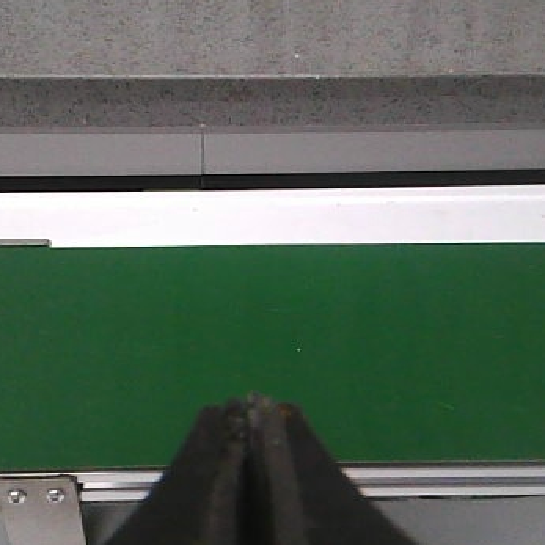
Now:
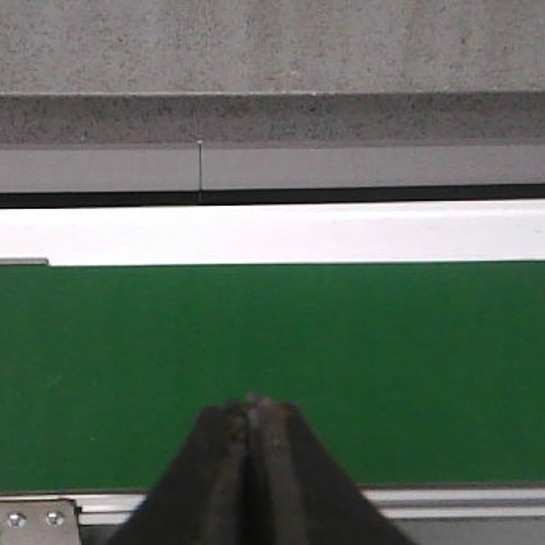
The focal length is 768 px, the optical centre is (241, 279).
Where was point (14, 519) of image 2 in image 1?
[15, 495]
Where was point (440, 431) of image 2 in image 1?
[443, 410]
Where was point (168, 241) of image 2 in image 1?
[170, 225]
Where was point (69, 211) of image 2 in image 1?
[71, 195]
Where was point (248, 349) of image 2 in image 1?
[250, 329]
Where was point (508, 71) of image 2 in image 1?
[512, 54]
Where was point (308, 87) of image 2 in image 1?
[311, 69]
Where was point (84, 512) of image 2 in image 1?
[85, 489]
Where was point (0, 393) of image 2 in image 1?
[1, 371]
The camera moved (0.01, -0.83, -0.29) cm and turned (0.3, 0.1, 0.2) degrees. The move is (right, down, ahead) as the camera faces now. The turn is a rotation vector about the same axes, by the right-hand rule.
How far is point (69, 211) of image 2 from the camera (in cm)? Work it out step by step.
Match in image 1: (71, 195)
Lens distortion: small
With the camera's turn undone = (71, 195) rotated by (-0.3, -0.1, -0.2) degrees = (69, 200)
Parallax in y = 200 - 211 = -11 px
Pixels from centre = 200 - 279 = -79 px
Depth = (focal length × move down - pixels from centre × move ahead) / parallax = (768 × (-0.83) - (-79) × (-0.29)) / (-11) = (-637.44 - 22.91) / (-11) = -660.35 / (-11) = 60.0 cm
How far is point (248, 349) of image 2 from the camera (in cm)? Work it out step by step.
Match in image 1: (250, 329)
Lens distortion: small
With the camera's turn undone = (250, 329) rotated by (-0.3, -0.1, -0.2) degrees = (249, 333)
Parallax in y = 333 - 349 = -16 px
Pixels from centre = 333 - 279 = 54 px
Depth = (focal length × move down - pixels from centre × move ahead) / parallax = (768 × (-0.83) - 54 × (-0.29)) / (-16) = (-637.44 - (-15.66)) / (-16) = -621.78 / (-16) = 38.9 cm
